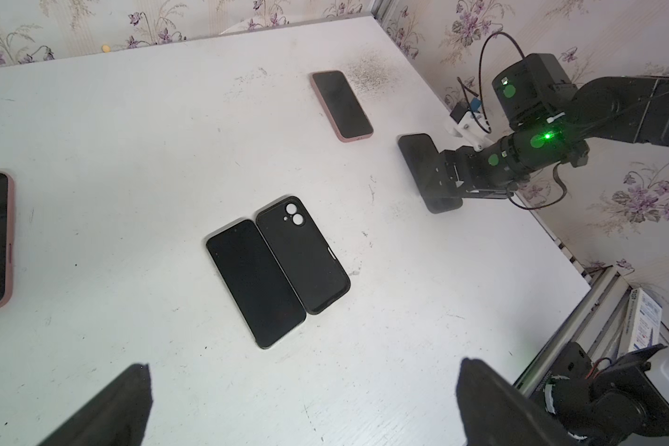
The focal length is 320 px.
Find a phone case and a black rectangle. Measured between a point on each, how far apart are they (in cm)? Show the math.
Phone case: at (315, 272), depth ≈ 43.2 cm
Black rectangle: at (255, 280), depth ≈ 40.3 cm
Difference in the image plane ≈ 7.7 cm
Depth difference = 43.2 − 40.3 = 2.9 cm
Total distance = √(difference in the image plane² + depth difference²) = √(7.7² + 2.9²) = 8.2 cm
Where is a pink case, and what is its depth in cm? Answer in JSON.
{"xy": [11, 209], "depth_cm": 36.1}
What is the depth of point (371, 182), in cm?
53.7
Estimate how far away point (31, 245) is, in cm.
35.6
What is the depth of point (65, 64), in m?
0.473
